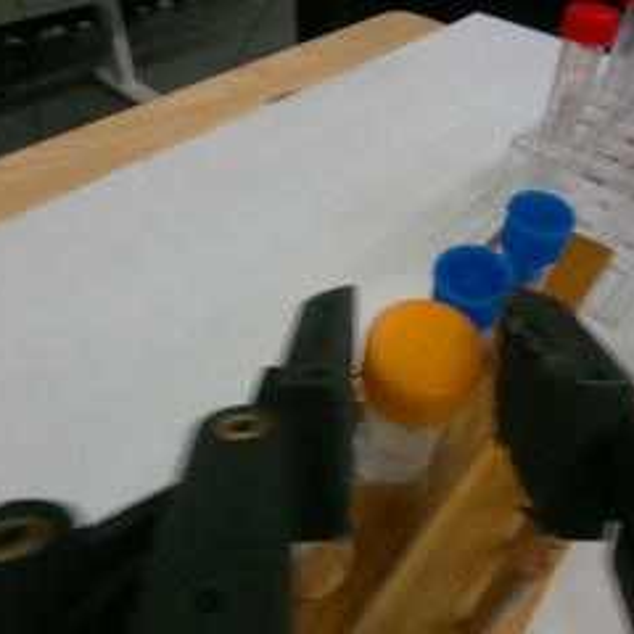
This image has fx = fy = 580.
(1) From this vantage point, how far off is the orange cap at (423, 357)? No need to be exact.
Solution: 8 cm.
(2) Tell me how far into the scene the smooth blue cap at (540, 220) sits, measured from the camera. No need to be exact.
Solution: 13 cm.
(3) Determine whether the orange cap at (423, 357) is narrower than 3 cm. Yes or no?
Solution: Yes.
